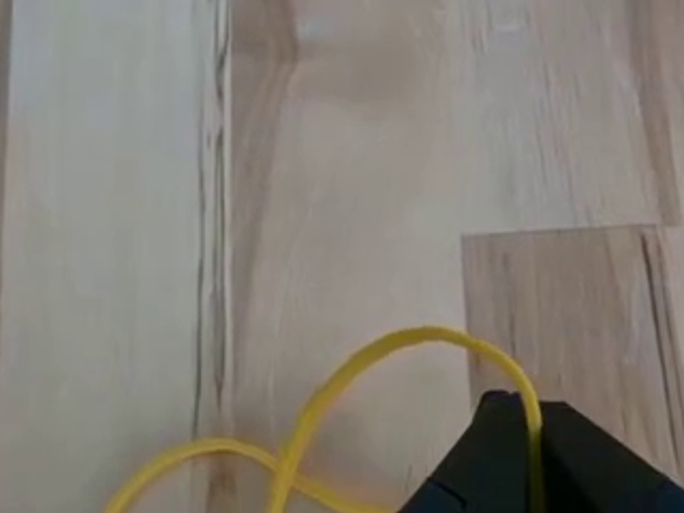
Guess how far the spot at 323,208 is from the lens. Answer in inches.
5.5 inches.
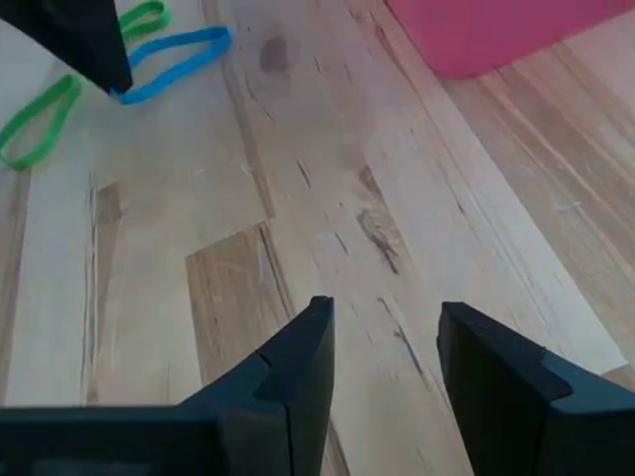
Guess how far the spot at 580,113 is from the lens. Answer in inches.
6.2 inches.
